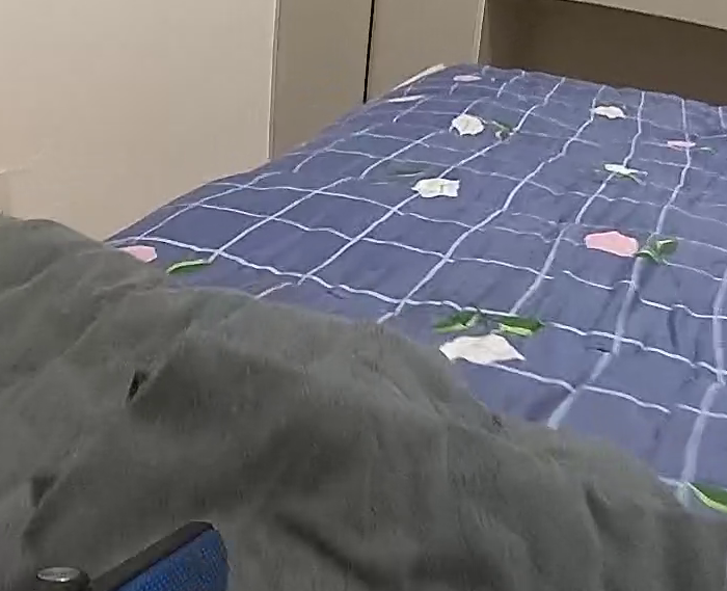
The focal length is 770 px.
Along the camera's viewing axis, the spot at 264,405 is 22.0cm out.
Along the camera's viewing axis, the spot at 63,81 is 130.0cm out.
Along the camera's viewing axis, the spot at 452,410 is 28.1cm out.
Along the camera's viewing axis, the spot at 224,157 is 185.1cm out.
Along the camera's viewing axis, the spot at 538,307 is 45.7cm out.
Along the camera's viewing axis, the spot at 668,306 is 47.3cm out.
